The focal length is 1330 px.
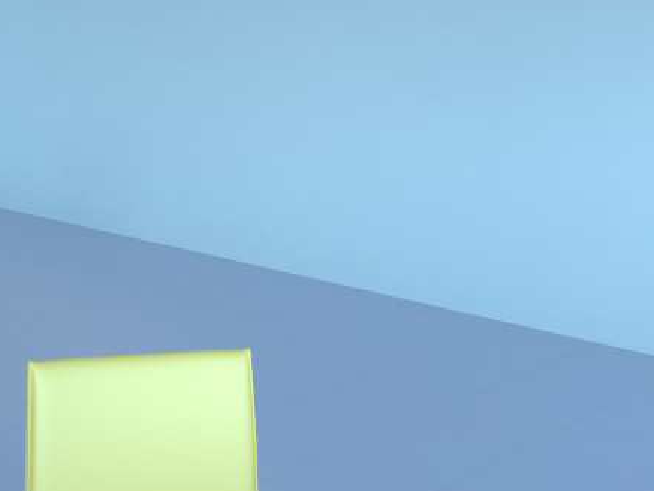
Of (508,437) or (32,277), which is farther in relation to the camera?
(32,277)

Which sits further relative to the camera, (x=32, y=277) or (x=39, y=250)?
(x=39, y=250)

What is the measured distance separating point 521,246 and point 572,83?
0.70 m

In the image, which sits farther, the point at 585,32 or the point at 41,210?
the point at 41,210

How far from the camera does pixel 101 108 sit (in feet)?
22.6

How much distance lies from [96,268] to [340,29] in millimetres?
1518

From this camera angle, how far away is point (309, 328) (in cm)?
518

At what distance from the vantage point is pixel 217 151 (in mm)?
6402

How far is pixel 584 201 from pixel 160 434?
333 centimetres

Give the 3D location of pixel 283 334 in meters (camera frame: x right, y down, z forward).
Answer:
(-0.16, 0.33, 5.07)

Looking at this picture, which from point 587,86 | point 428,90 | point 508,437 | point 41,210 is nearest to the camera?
point 508,437

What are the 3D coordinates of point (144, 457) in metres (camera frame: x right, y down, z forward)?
(-0.28, 0.32, 2.09)

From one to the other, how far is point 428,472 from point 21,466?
1.07m

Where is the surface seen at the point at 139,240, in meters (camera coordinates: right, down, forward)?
(-0.92, -0.03, 6.78)

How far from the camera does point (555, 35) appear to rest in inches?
204

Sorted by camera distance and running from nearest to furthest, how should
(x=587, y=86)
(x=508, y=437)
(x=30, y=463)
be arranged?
(x=30, y=463) → (x=508, y=437) → (x=587, y=86)

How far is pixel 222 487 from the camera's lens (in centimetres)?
213

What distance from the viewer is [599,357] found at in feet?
16.3

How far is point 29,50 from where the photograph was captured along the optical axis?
7208mm

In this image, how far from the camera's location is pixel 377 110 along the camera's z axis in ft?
18.9

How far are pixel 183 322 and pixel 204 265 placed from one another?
42.9 inches

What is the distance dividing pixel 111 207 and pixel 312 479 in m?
3.59

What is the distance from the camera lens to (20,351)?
4679 mm
